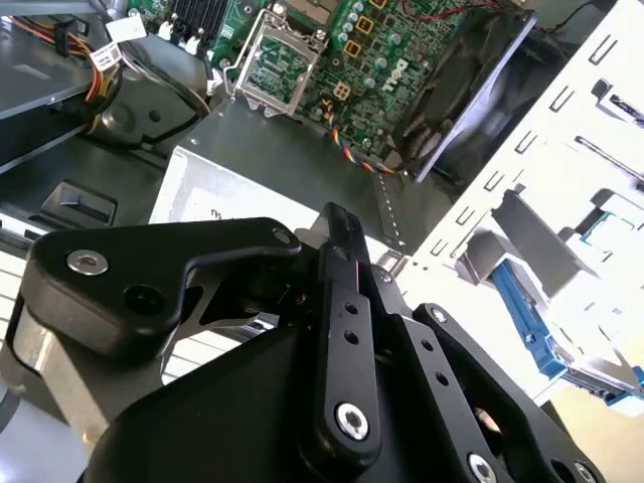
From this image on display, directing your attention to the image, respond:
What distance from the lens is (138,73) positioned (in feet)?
1.06

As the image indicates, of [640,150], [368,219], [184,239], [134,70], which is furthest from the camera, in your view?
[640,150]

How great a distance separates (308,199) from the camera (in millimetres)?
230

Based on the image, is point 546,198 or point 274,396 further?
point 546,198

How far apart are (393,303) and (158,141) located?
0.31 meters

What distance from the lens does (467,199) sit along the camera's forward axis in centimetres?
19.9

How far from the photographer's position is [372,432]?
0.202 ft

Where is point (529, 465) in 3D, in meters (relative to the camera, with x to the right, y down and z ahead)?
(0.042, 0.045, 0.079)

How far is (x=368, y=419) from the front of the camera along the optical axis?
2.51 inches

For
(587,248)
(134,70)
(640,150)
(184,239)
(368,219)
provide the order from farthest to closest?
(587,248)
(640,150)
(134,70)
(368,219)
(184,239)

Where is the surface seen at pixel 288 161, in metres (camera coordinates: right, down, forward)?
(-0.021, -0.051, 0.258)

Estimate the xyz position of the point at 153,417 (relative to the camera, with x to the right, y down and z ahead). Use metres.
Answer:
(-0.024, 0.025, 0.055)

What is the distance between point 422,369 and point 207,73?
0.975 feet

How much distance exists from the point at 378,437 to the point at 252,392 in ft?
0.07

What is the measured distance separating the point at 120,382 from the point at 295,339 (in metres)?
0.03

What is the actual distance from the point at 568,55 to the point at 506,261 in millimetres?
243

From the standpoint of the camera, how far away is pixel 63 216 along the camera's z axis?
0.743 ft

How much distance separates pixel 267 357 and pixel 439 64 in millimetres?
250

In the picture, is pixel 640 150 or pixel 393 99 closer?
pixel 393 99

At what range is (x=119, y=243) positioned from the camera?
7.9 centimetres

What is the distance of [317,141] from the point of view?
322 millimetres

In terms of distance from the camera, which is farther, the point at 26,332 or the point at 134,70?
the point at 134,70

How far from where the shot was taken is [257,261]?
10.3 cm
